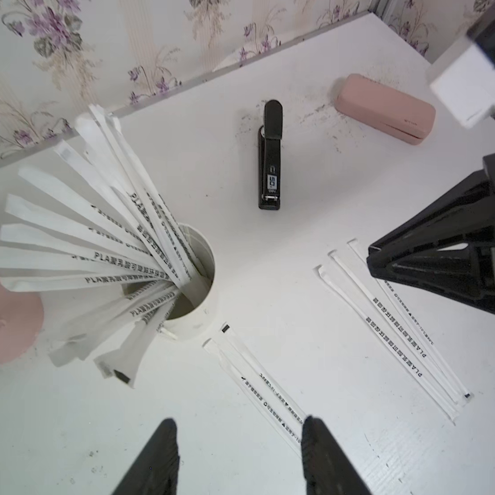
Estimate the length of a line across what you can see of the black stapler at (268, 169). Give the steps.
Physical span ≈ 15.5 cm
Edges: (267, 210), (271, 100)
Span in pixels = √((271 − 267)² + (210 − 100)²) = 110 px
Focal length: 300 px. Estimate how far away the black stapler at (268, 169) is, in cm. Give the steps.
Distance from the camera = focal length × physical span / span in pixels = 300 × 15.5 / 110 = 42.3 cm
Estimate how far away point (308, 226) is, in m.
0.45
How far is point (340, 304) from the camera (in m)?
0.41
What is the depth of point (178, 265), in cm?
31.4
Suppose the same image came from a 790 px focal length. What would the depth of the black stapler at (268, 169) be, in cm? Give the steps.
Distance from the camera = focal length × physical span / span in pixels = 790 × 15.5 / 110 = 111.3 cm
